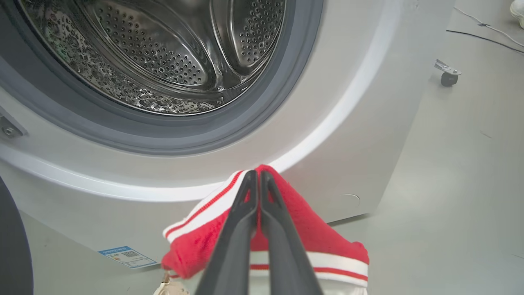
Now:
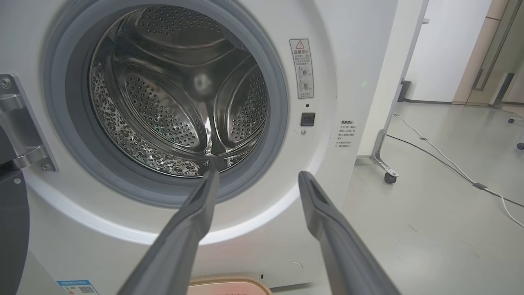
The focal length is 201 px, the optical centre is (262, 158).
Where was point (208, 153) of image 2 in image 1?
[221, 88]
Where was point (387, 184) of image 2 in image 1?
[446, 88]
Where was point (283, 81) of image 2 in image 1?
out of view
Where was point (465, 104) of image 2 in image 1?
out of view
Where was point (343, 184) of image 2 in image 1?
[427, 71]
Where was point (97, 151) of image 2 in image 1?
[63, 97]
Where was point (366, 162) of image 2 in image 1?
hidden
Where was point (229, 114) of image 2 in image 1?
[233, 28]
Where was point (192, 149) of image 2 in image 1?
[200, 87]
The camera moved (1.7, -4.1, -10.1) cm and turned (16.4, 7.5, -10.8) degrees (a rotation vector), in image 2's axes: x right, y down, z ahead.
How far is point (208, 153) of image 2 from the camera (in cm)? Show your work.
In image 1: (221, 88)
Lens distortion: small
Without the rotation = (221, 88) rotated by (-16.4, -7.5, 10.8) degrees = (204, 138)
Parallax in y = 138 - 153 = -15 px
Pixels from centre = 138 - 158 = -20 px
Depth = (focal length × move down - pixels from centre × move ahead) / parallax = (201 × (-4.1) - (-20) × (-10.1)) / (-15) = (-824.1 - 202) / (-15) = -1026.1 / (-15) = 68.4 cm
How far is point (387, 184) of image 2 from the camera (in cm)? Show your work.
In image 1: (446, 88)
Lens distortion: too large to triangulate
Depth by eye ≈ 97.9 cm
